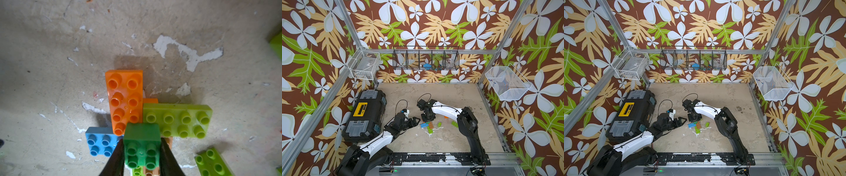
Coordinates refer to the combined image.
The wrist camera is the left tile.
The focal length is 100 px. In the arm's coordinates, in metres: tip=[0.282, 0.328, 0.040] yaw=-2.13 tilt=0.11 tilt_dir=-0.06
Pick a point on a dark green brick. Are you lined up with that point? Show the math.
Dark green brick: pixel (142, 133)
Spot straight below the gripper: (141, 143)
Gap right in the image ≈ 0.001 m
Gap up in the image ≈ 0.017 m
Image right, in the arm's axes = (cos(yaw), sin(yaw)) = (cos(-2.13), sin(-2.13)) = (-0.531, -0.848)
Image up, in the arm's axes = (-sin(yaw), cos(yaw)) = (0.848, -0.531)
Move = gap right × image right + gap up × image up = 0.001 × (-0.531, -0.848) + 0.017 × (0.848, -0.531) = (0.014, -0.010) m
Target = tip + move = (0.282, 0.328) + (0.014, -0.010) = (0.296, 0.318) m
Length of the move = √(0.014² + (-0.010)²) = 0.017 m
Lined up (within 0.02 m)? 0.017 < 0.02, so yes
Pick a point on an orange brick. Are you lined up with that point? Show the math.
Orange brick: pixel (124, 97)
Spot straight below the gripper: (141, 143)
Gap right in the image ≈ -0.014 m
Gap up in the image ≈ 0.042 m
Image right, in the arm's axes = (cos(yaw), sin(yaw)) = (cos(-2.13), sin(-2.13)) = (-0.531, -0.848)
Image up, in the arm's axes = (-sin(yaw), cos(yaw)) = (0.848, -0.531)
Move = gap right × image right + gap up × image up = -0.014 × (-0.531, -0.848) + 0.042 × (0.848, -0.531) = (0.043, -0.010) m
Target = tip + move = (0.282, 0.328) + (0.043, -0.010) = (0.325, 0.318) m
Length of the move = √(0.043² + (-0.010)²) = 0.044 m
Lined up (within 0.02 m)? 0.044 ≥ 0.02, so no
